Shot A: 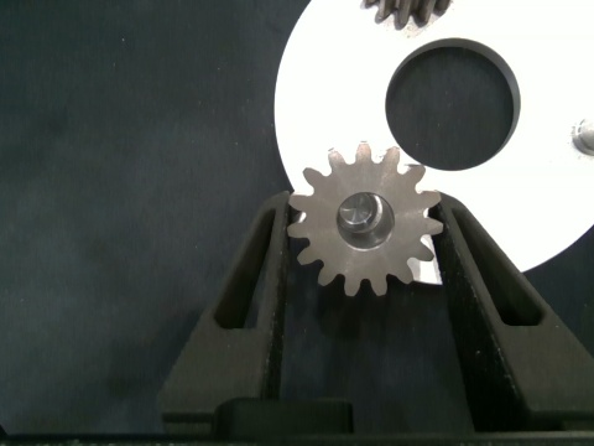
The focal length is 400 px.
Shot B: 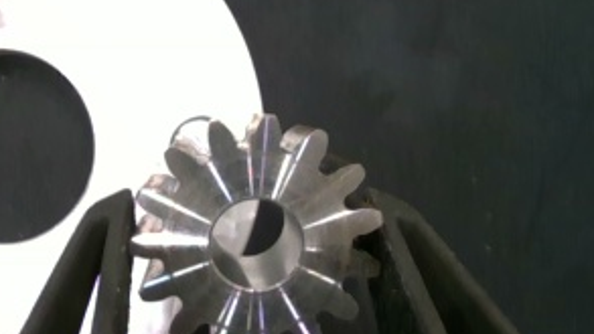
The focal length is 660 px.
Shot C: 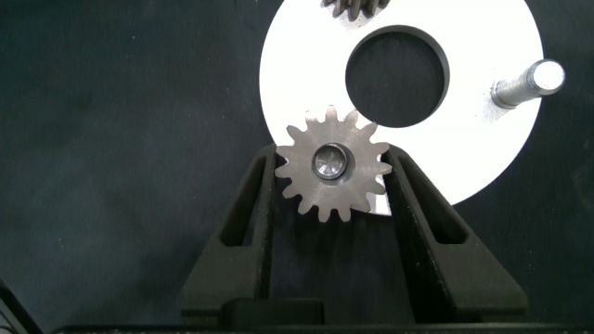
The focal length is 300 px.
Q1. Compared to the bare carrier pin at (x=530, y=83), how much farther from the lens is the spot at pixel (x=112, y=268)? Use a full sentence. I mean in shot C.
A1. The spot at pixel (x=112, y=268) sits deeper in the scene than the bare carrier pin at (x=530, y=83), by 4.8 cm.

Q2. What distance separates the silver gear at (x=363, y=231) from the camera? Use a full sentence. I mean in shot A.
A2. The distance from the camera to the silver gear at (x=363, y=231) is 10.9 cm.

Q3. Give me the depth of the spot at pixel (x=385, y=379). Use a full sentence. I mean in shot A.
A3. Seen from the camera, the spot at pixel (x=385, y=379) lies at a depth of 16.1 cm.

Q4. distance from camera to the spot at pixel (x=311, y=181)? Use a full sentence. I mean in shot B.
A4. The estimated depth of the spot at pixel (x=311, y=181) from the camera is 10.9 cm.

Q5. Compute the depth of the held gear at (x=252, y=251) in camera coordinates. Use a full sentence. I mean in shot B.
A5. The held gear at (x=252, y=251) has a depth from the camera of 11.0 cm.

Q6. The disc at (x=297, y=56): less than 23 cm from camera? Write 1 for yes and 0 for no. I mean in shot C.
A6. 1

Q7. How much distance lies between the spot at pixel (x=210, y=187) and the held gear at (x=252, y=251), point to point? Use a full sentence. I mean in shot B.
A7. distance from the spot at pixel (x=210, y=187) to the held gear at (x=252, y=251) is roughly 1.3 cm

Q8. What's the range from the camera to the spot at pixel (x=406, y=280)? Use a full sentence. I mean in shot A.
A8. The depth of the spot at pixel (x=406, y=280) is 10.5 cm.

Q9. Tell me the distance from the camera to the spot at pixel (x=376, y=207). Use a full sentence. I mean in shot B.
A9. The distance between the camera and the spot at pixel (x=376, y=207) comes out to 11.5 cm.

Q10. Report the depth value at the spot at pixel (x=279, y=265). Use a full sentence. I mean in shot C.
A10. The spot at pixel (x=279, y=265) lies at roughly 15.9 cm from the camera.

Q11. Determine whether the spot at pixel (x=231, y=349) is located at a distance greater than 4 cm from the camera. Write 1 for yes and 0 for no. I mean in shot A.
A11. 1

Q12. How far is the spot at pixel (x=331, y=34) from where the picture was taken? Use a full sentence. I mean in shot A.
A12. The depth of the spot at pixel (x=331, y=34) is 15.7 cm.

